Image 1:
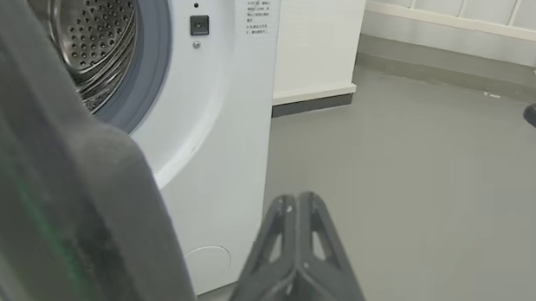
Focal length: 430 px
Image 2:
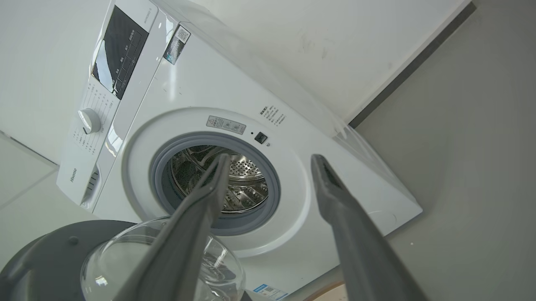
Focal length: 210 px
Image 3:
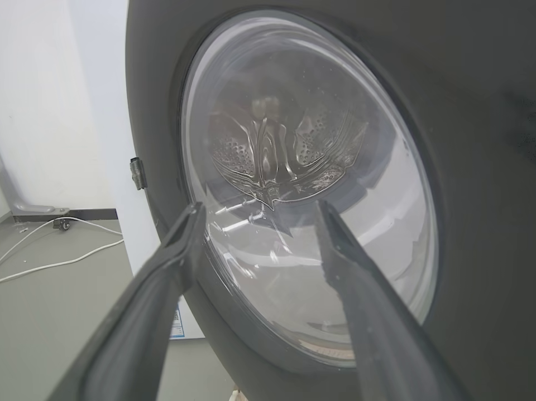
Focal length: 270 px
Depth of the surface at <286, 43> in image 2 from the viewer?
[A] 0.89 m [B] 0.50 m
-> A
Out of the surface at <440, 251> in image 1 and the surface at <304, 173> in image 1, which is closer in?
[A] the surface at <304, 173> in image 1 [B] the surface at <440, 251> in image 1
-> B
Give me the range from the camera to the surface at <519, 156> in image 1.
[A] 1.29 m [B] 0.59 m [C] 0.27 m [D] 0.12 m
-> A
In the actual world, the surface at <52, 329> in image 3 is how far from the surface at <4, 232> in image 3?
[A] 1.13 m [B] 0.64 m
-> B
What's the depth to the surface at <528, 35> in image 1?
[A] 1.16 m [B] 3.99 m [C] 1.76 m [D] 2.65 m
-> C
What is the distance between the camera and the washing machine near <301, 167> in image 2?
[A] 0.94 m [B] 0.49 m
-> B
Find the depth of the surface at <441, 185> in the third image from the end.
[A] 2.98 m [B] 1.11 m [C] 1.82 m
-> B
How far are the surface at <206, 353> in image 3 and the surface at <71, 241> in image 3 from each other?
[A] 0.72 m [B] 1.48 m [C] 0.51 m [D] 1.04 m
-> A
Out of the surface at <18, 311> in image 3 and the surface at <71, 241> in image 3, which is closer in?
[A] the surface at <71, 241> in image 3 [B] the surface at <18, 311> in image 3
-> B
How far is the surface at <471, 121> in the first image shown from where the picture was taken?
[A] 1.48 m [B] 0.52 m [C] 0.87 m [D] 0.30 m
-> A
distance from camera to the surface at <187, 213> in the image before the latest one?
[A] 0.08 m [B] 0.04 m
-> A
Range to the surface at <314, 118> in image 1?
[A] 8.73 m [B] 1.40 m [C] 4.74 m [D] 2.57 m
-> B
